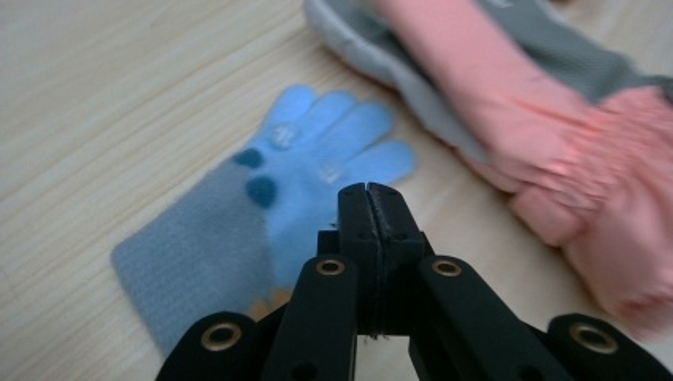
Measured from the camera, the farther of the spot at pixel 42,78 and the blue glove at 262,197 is the spot at pixel 42,78.
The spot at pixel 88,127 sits 17.2 cm from the camera.
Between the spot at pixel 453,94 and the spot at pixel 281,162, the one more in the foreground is the spot at pixel 453,94.
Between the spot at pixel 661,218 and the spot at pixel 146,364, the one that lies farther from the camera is the spot at pixel 146,364.
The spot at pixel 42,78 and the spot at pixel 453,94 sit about 21.5 cm from each other.
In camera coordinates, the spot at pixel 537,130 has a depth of 11.9 cm.
